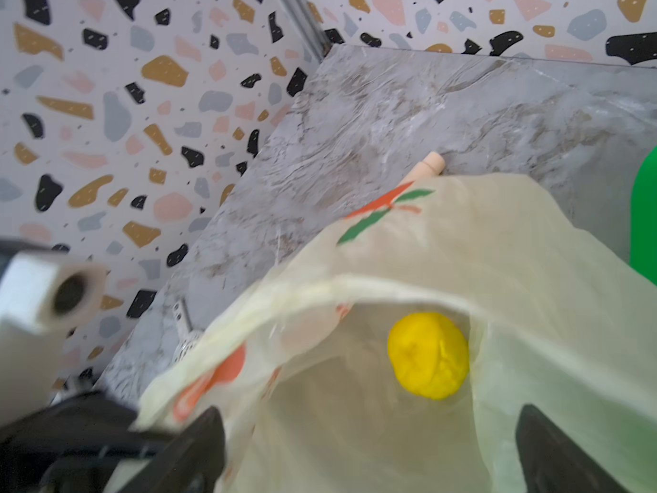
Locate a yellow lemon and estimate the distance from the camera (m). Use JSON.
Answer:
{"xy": [429, 354], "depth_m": 0.243}

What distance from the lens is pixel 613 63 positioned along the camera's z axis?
1.105 ft

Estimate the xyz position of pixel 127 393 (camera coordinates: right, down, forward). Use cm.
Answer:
(-28.9, 20.2, 51.8)

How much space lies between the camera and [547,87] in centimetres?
35.1

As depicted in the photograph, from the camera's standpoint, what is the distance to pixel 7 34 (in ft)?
1.42

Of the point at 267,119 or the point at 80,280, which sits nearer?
the point at 80,280

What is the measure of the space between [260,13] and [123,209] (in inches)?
15.47

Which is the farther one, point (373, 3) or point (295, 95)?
point (295, 95)

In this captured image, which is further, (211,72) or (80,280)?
(211,72)

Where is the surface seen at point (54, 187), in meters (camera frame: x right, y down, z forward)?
(-0.383, -0.079, 0.511)

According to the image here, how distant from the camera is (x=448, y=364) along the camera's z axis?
23.8cm

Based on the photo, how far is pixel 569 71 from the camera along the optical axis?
344mm

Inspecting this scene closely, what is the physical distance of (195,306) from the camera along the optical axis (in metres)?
0.52

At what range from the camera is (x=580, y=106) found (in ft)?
1.05

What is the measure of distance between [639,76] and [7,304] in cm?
52.6

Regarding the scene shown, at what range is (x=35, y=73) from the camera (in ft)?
1.50

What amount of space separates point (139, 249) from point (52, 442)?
0.51 metres

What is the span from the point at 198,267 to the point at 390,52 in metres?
0.46
